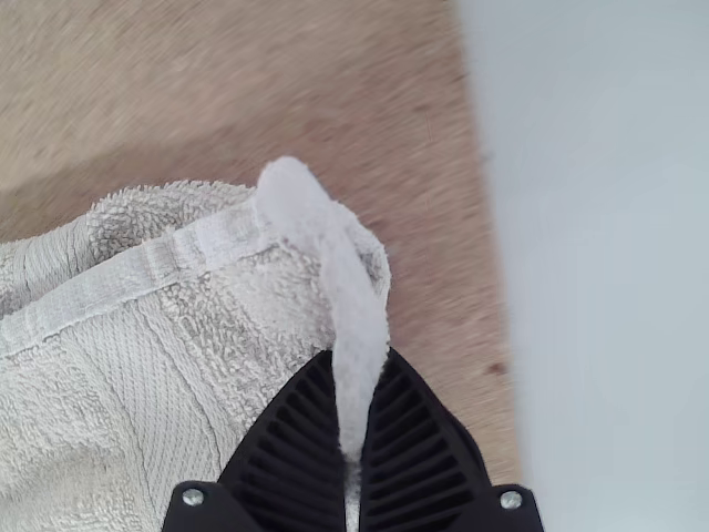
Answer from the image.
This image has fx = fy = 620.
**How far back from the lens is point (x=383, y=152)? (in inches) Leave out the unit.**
4.7

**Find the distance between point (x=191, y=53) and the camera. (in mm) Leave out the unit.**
124

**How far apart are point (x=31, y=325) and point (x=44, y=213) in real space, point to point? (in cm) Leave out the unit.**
3.0

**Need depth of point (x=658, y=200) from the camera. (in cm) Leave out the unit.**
11.1

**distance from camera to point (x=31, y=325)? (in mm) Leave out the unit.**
135

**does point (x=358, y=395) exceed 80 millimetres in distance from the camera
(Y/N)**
Y

